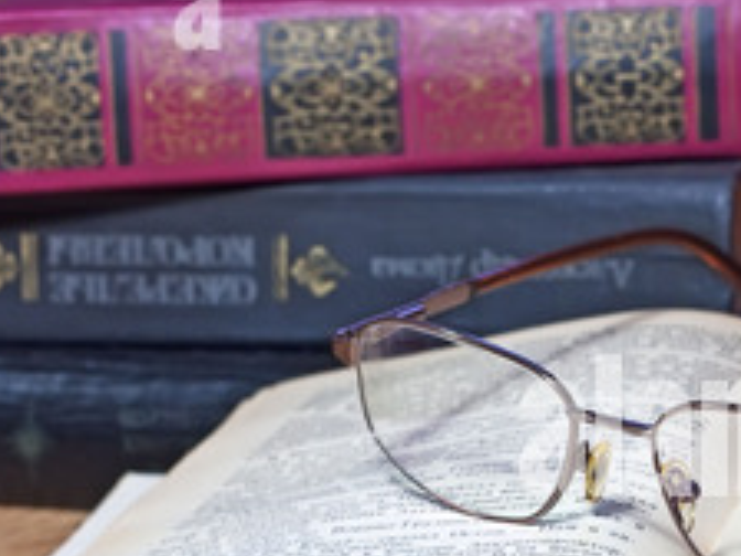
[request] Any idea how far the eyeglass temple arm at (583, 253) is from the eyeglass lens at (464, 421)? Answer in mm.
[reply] 61
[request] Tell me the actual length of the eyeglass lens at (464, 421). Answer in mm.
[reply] 47
